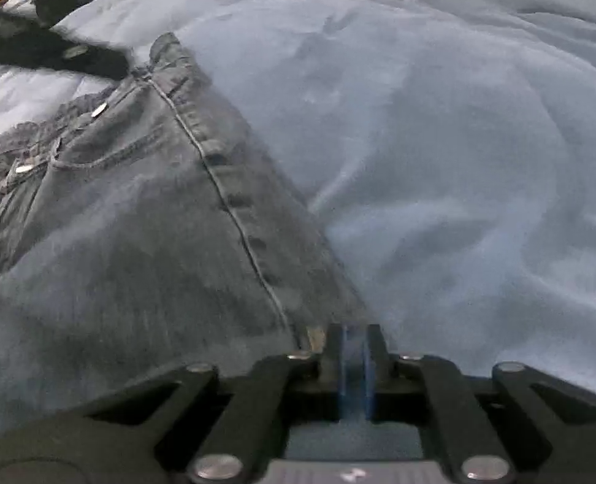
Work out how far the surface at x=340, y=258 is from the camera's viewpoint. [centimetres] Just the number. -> 21.7
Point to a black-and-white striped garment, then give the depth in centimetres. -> Not in this picture.
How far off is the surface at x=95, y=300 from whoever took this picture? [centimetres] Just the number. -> 21.0
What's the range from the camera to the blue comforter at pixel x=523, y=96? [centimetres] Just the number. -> 30.7
